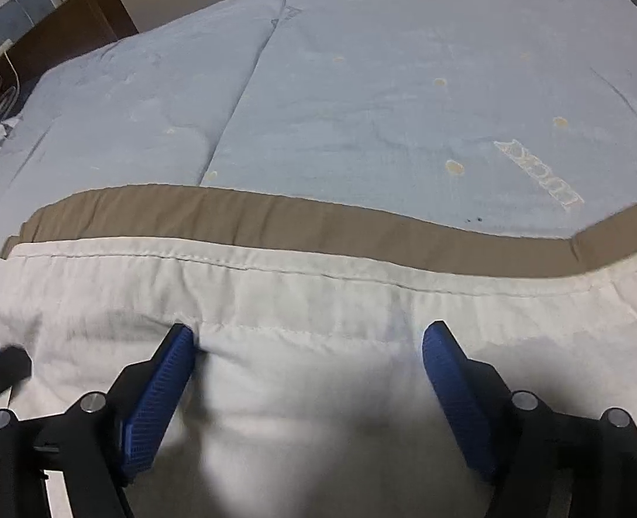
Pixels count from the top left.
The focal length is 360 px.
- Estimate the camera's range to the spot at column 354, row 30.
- approx. 36.8 cm
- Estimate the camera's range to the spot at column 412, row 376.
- approx. 10.6 cm
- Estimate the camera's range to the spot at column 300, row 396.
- approx. 10.2 cm
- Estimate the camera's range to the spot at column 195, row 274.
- approx. 11.5 cm
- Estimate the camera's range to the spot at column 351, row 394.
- approx. 10.3 cm
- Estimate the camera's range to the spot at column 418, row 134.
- approx. 24.7 cm
